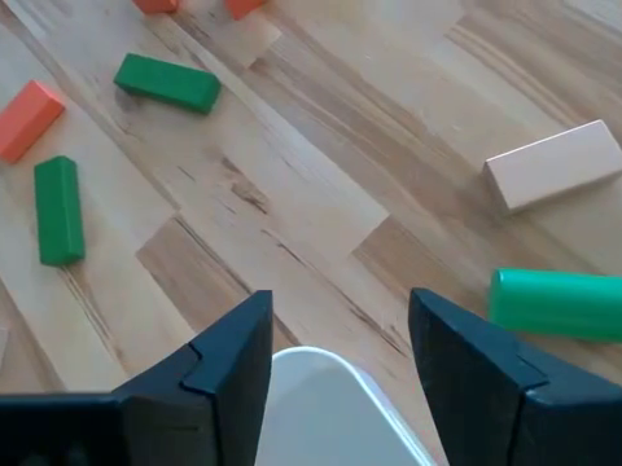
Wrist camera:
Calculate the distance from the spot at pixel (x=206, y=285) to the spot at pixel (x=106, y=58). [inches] That's roughly 8.0 inches.
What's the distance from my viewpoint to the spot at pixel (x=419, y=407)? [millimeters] Around 220 millimeters.
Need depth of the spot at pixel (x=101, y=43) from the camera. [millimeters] About 332 millimeters.
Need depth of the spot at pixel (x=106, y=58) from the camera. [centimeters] I'd say 32.7 centimeters.
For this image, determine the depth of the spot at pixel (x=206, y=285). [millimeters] Somewhere near 263 millimeters.
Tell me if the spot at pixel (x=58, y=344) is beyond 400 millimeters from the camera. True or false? False.
